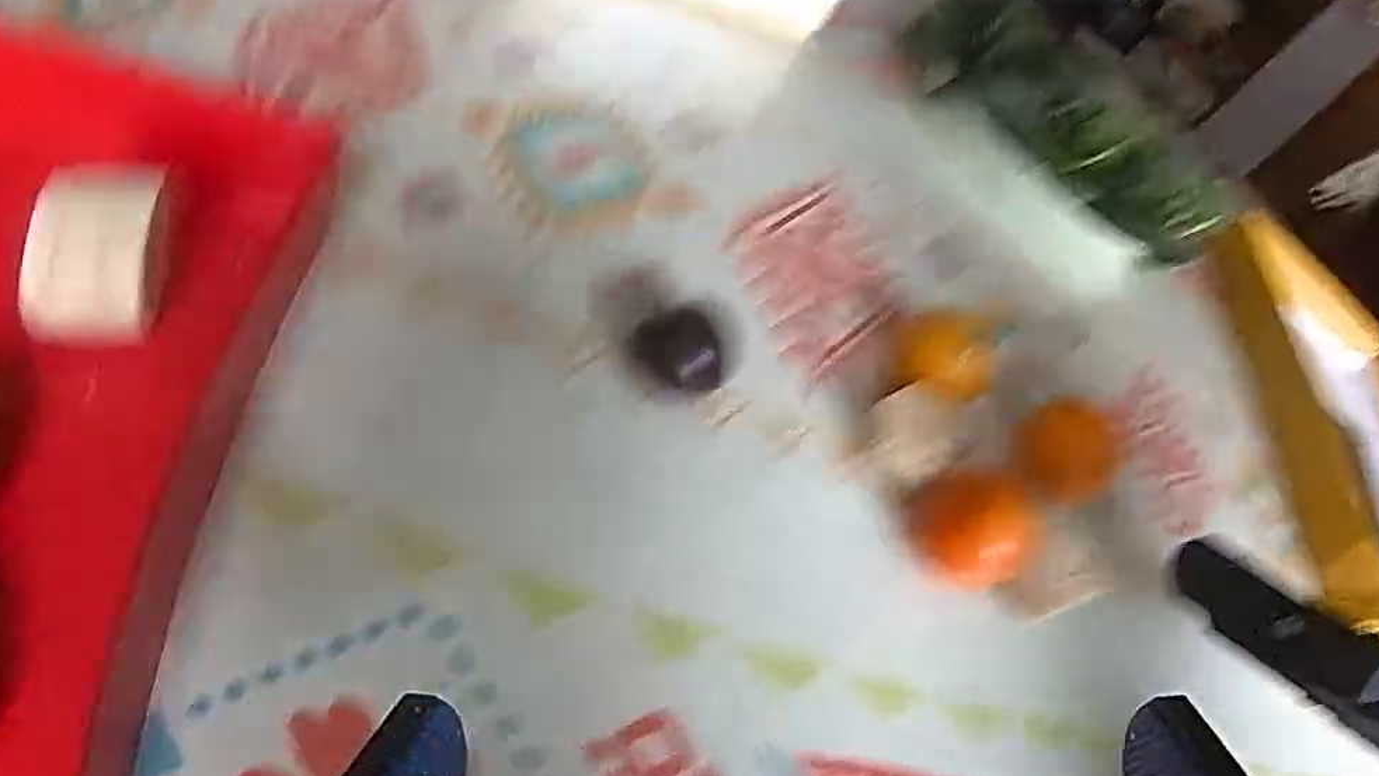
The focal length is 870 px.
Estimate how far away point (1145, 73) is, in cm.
305.7
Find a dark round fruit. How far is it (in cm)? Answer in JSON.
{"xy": [678, 347], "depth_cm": 21.6}
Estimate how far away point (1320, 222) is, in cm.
164.7
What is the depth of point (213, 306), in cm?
16.7
